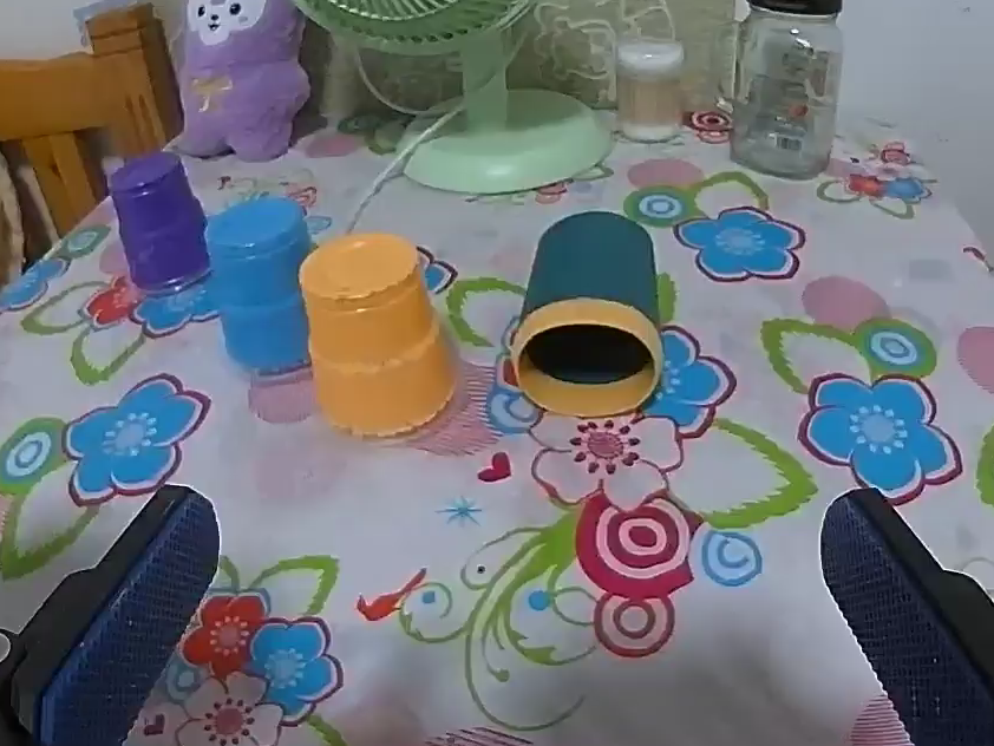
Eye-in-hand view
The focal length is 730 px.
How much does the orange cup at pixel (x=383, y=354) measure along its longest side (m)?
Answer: Around 0.092m long.
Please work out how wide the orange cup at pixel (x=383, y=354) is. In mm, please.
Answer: I'd put it at 59mm.
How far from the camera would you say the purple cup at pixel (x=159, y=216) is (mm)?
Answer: That's 426mm.
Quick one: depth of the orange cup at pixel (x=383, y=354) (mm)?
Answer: It's roughly 305mm from the lens.
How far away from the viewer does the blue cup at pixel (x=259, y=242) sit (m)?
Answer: Close to 0.331m.
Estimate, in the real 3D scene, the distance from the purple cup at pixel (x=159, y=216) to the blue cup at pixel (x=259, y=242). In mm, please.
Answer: Straight line: 145mm.
